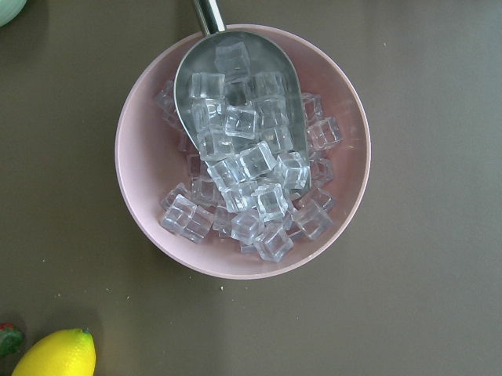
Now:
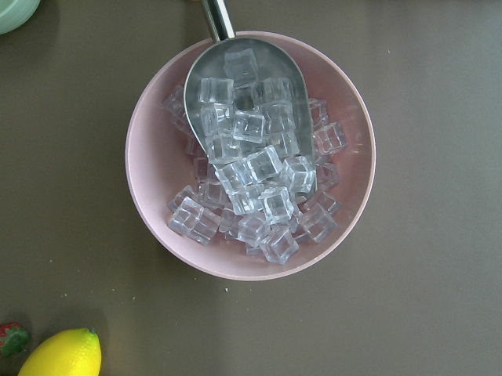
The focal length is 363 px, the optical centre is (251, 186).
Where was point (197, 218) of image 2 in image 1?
[189, 216]
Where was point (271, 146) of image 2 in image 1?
[264, 142]
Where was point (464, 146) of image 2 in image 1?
[462, 140]
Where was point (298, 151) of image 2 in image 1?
[292, 147]
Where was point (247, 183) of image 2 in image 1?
[240, 180]
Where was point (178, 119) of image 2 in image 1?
[169, 115]
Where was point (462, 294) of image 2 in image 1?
[460, 290]
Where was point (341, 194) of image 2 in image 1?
[336, 190]
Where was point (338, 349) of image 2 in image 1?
[335, 347]
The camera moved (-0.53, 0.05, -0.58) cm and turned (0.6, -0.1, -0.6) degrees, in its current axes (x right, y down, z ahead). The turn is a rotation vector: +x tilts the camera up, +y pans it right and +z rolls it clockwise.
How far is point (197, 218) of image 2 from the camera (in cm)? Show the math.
Match in image 1: (189, 216)
Lens distortion: small
With the camera's turn undone = (189, 216) rotated by (-0.6, 0.1, 0.6) degrees = (189, 219)
Disparity in x = 189 − 197 = -8 px, too small to triangulate
Depth by eye ≈ 31.9 cm
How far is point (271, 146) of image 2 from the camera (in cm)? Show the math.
Match in image 1: (264, 142)
Lens distortion: small
With the camera's turn undone = (264, 142) rotated by (-0.6, 0.1, 0.6) degrees = (265, 146)
Disparity in x = 265 − 271 = -6 px, too small to triangulate
Depth by eye ≈ 29.2 cm
